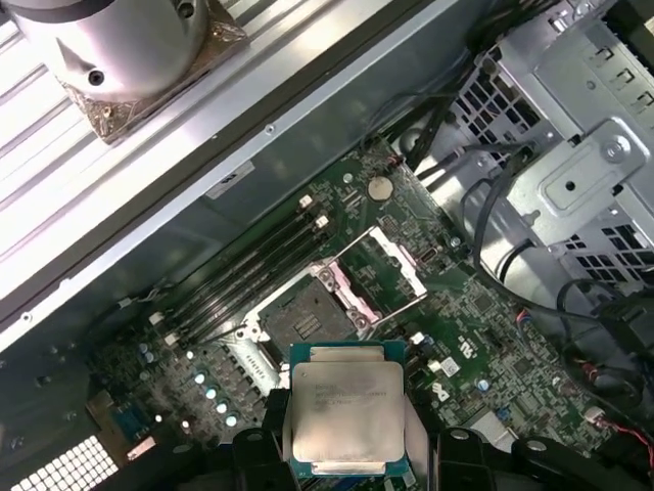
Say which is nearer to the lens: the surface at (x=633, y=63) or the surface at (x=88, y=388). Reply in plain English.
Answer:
The nearer one is the surface at (x=633, y=63).
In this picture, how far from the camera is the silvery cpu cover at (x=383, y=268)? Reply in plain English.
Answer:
About 326 mm from the camera.
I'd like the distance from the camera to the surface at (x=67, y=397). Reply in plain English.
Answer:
256 mm from the camera.
